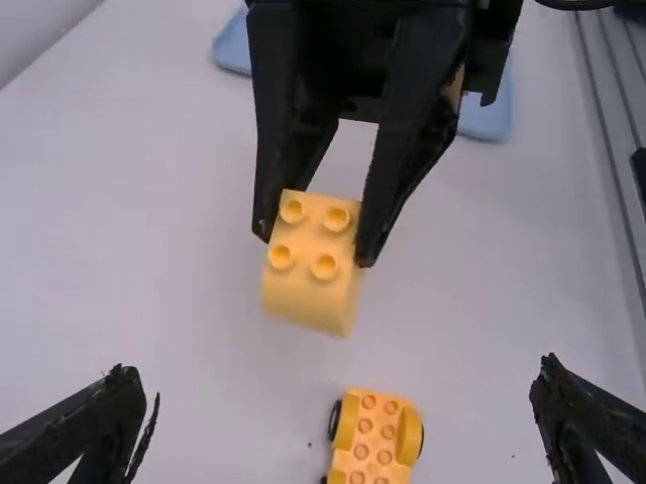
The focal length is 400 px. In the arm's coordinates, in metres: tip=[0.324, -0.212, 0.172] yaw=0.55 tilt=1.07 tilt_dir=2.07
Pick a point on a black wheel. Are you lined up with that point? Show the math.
Black wheel: at (335, 413)
Spot straight below the gripper: (309, 471)
Offset right in the picture ≈ 0.016 m
Offset up in the picture ≈ 0.034 m
Picture right, in the arm's axes = (cos(yaw), sin(yaw)) = (cos(0.55), sin(0.55)) = (0.853, 0.523)
Picture up, in the arm's axes = (-sin(yaw), cos(yaw)) = (-0.523, 0.853)
Move = offset right * picture right + offset up * picture up = 0.016 * (0.853, 0.523) + 0.034 * (-0.523, 0.853) = (-0.004, 0.037) m
Goal = tip + move = (0.324, -0.212) + (-0.004, 0.037) = (0.320, -0.175) m
Distance to move = sqrt((-0.004)^2 + 0.037^2) = 0.037 m
Lined up (within 0.02 m)? 0.037 >= 0.02, so no
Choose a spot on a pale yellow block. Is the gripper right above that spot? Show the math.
Pale yellow block: at (313, 274)
Spot straight below the gripper: (309, 471)
Offset right in the picture ≈ -0.005 m
Offset up in the picture ≈ 0.042 m
Picture right, in the arm's axes = (cos(yaw), sin(yaw)) = (cos(0.55), sin(0.55)) = (0.853, 0.523)
Picture up, in the arm's axes = (-sin(yaw), cos(yaw)) = (-0.523, 0.853)
Move = offset right * picture right + offset up * picture up = -0.005 * (0.853, 0.523) + 0.042 * (-0.523, 0.853) = (-0.026, 0.033) m
Goal = tip + move = (0.324, -0.212) + (-0.026, 0.033) = (0.298, -0.179) m
Distance to move = sqrt((-0.026)^2 + 0.033^2) = 0.042 m
Lined up (within 0.02 m)? 0.042 >= 0.02, so no
